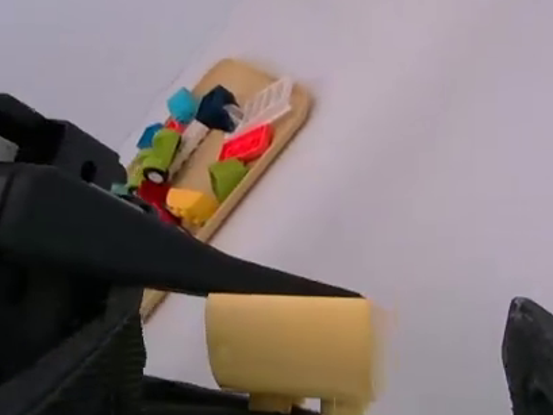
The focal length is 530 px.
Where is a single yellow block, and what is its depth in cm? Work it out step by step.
Location: (291, 339)
Opposite edges: (209, 357), (378, 360)
Size in pixels = √((378 - 209)² + (360 - 357)²) = 169 px
Actual size ≈ 3.3 cm
Depth = focal length × actual size / size in pixels = 530 × 3.3 / 169 = 10.3 cm
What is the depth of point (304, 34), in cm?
63.1
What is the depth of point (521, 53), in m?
0.381
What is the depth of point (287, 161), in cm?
49.1
